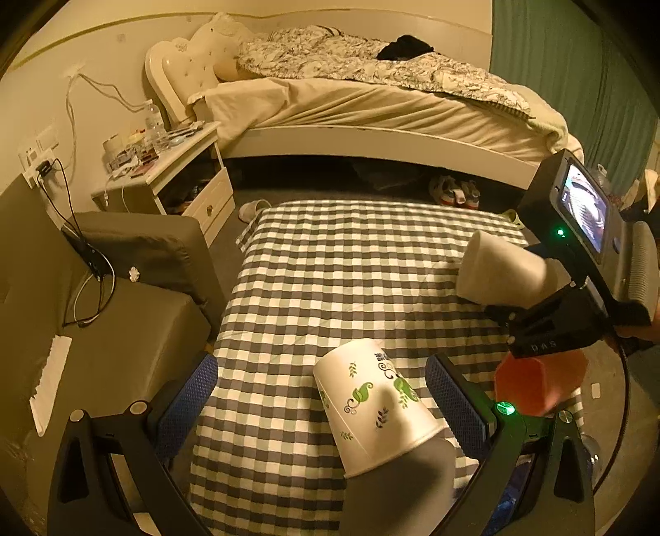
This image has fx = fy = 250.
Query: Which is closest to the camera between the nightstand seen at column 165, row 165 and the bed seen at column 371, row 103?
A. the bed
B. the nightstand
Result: B. the nightstand
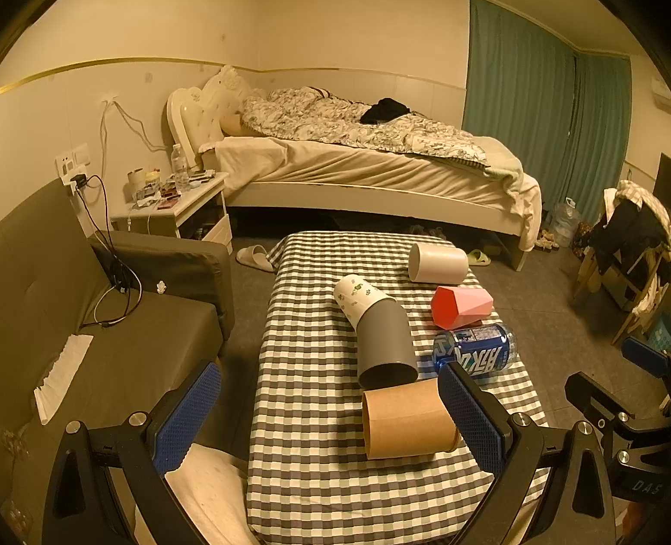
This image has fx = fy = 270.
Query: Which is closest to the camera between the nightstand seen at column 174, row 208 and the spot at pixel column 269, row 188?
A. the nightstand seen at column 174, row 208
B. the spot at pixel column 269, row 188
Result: A. the nightstand seen at column 174, row 208
